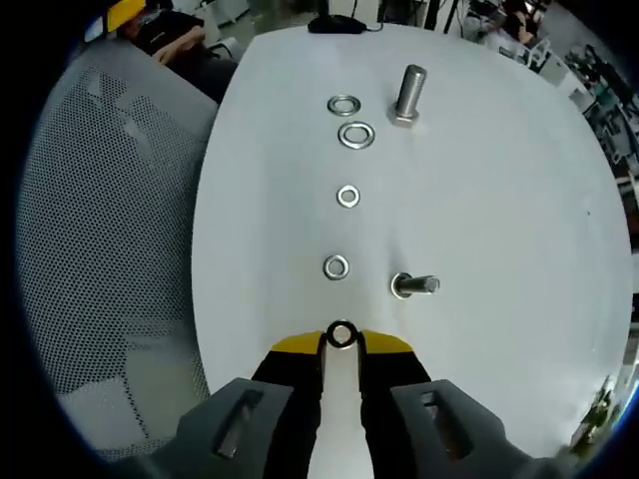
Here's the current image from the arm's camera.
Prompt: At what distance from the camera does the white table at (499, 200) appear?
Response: Maybe 16.8 cm.

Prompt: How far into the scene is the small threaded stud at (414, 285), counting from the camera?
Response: 11.5 cm, roughly.

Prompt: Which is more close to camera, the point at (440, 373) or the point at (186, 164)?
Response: That would be the point at (440, 373).

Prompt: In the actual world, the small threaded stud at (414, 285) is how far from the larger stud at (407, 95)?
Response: approx 16.7 cm

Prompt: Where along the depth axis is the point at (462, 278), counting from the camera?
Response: Its depth is about 15.4 cm.

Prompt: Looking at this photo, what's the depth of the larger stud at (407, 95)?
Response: I'd say 15.4 cm.

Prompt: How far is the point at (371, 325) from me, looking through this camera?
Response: It's 15.0 cm away.

